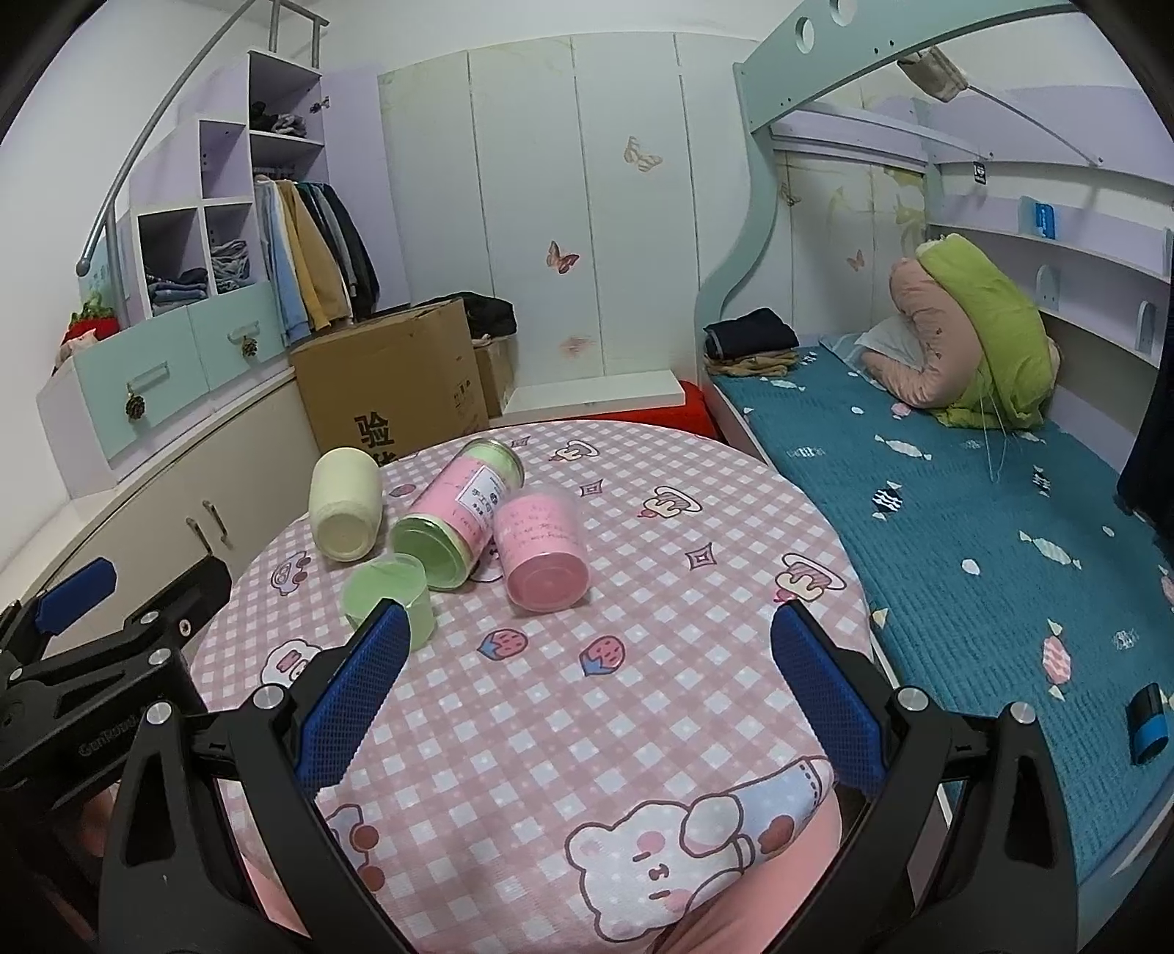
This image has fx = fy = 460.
From the camera's view, to catch the cream cup located at (345, 503) before it topples sideways into the pink cup located at (541, 551), put the support on its left or right side?
A. left
B. right
B

Between the claim that the pink cup located at (541, 551) is further left than the cream cup located at (345, 503) and the claim that the cream cup located at (345, 503) is further left than the pink cup located at (541, 551), which is mistaken, the second claim or the first claim?
A. the first claim
B. the second claim
A

